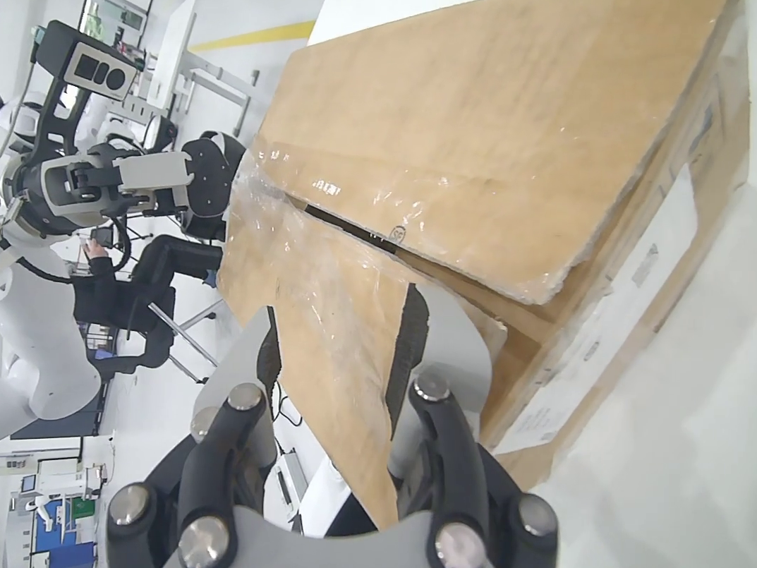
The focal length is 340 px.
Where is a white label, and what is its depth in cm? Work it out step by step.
Position in the image: (614, 322)
Edges: (525, 448), (693, 196)
Apparent size = sqrt((693 - 525)^2 + (448 - 196)^2) = 303 px
True size: about 13.2 cm
Depth = focal length * true size / apparent size = 340 * 13.2 / 303 = 14.8 cm
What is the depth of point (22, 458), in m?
4.84
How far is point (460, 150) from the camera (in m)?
0.14
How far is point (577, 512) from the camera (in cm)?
22.7
